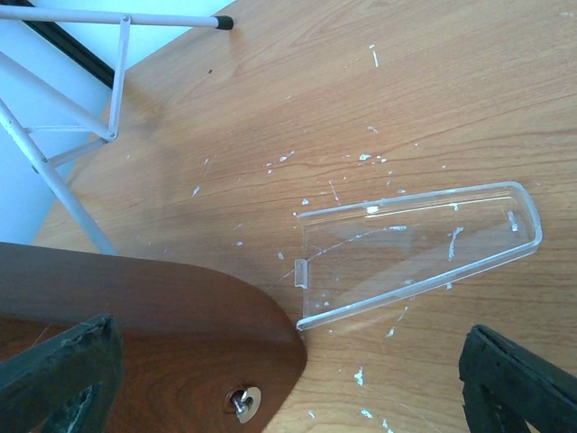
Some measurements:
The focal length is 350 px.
Q: need distance the point at (527,134) to the cover at (424,243)
1. 85 millimetres 2. 41 millimetres 3. 177 millimetres 4. 20 millimetres
A: 1. 85 millimetres
Q: Guess how far the cover at (424,243) is from the lens.
1. 119 millimetres 2. 207 millimetres 3. 68 millimetres
A: 2. 207 millimetres
Q: With the point at (317,277) as zero, what's the depth of the point at (315,41)?
1. 139 millimetres 2. 95 millimetres 3. 65 millimetres
A: 1. 139 millimetres
Q: If I'm looking through this camera, how far away is the point at (527,134)?
1. 439 millimetres 2. 201 millimetres 3. 92 millimetres 4. 960 millimetres
A: 2. 201 millimetres
Q: Which one is more distant from the lens: the point at (314,207) or the point at (136,245)?
1. the point at (136,245) 2. the point at (314,207)
A: 1. the point at (136,245)
Q: Which has the larger distance to the camera, the point at (233,397) or the point at (406,217)?
1. the point at (406,217) 2. the point at (233,397)
A: 1. the point at (406,217)
Q: How far off is the point at (314,207) from the point at (233,397)?
1. 606 millimetres 2. 1254 millimetres 3. 293 millimetres 4. 142 millimetres
A: 4. 142 millimetres
Q: need distance the point at (136,245) to the point at (406,217)
1. 142 millimetres 2. 303 millimetres
A: 2. 303 millimetres
